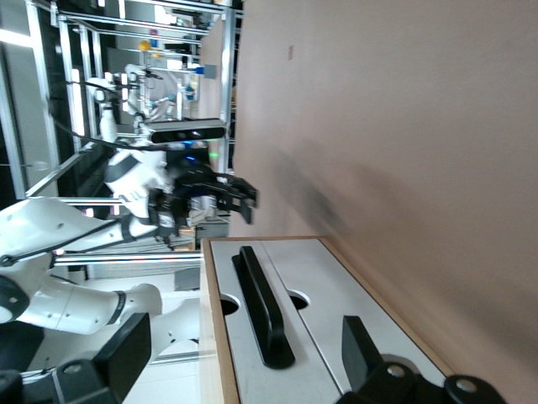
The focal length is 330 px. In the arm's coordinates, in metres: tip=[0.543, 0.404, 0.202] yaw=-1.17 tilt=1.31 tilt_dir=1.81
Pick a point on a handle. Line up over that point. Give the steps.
Handle: pixel (261, 307)
Spot straight below the gripper: right of the image
Offset right in the image ≈ -0.150 m
Offset up in the image ≈ -0.035 m
Image right, in the arm's axes = (cos(yaw), sin(yaw)) = (cos(-1.17), sin(-1.17)) = (0.390, -0.921)
Image up, in the arm's axes = (-sin(yaw), cos(yaw)) = (0.921, 0.390)
Move = offset right × image right + offset up × image up = -0.150 × (0.390, -0.921) + (-0.035) × (0.921, 0.390) = (-0.091, 0.124) m
New position = tip + move = (0.543, 0.404) + (-0.091, 0.124) = (0.452, 0.528) m
Length of the move = √((-0.091)² + 0.124²) = 0.154 m
Already lined up (within 0.02 m)? 0.154 ≥ 0.02, so no
